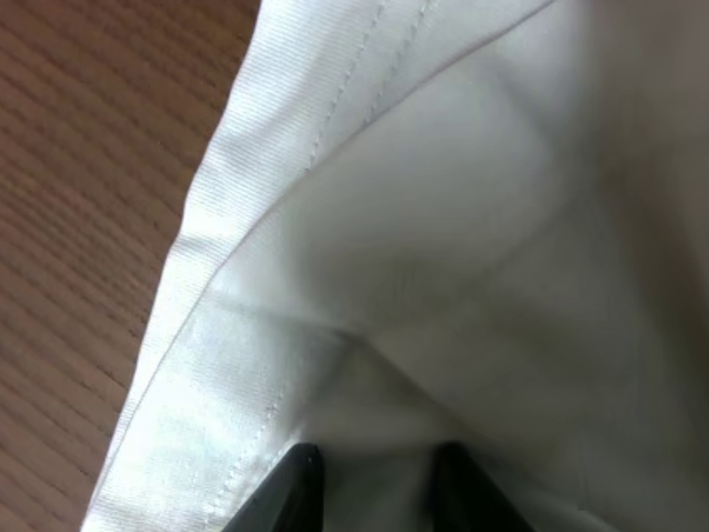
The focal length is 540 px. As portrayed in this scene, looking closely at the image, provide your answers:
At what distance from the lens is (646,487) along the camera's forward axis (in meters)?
0.091

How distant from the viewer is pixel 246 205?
0.313ft

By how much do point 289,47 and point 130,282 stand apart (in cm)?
5.2

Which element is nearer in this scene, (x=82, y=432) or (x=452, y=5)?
(x=452, y=5)

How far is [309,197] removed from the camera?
0.093m

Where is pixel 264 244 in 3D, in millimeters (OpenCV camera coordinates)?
(-16, -4, 95)

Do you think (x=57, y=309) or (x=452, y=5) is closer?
(x=452, y=5)

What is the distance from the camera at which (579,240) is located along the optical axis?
8.7 centimetres

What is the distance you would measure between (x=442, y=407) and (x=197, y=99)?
6.8 cm

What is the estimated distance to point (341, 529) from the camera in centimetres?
9.9

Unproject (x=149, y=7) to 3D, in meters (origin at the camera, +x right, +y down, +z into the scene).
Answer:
(-0.034, -0.043, 0.092)

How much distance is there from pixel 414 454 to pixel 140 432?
0.055 metres

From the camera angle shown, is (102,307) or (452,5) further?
(102,307)

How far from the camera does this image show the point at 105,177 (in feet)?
0.327

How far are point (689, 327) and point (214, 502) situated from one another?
0.302ft

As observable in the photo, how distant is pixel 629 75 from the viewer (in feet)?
0.266

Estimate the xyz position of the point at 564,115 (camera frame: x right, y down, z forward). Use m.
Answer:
(0.033, -0.023, 0.084)

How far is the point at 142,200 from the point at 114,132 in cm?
1.3

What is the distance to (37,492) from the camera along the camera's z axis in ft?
0.381

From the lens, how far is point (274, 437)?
0.100 meters

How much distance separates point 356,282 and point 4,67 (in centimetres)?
7.5
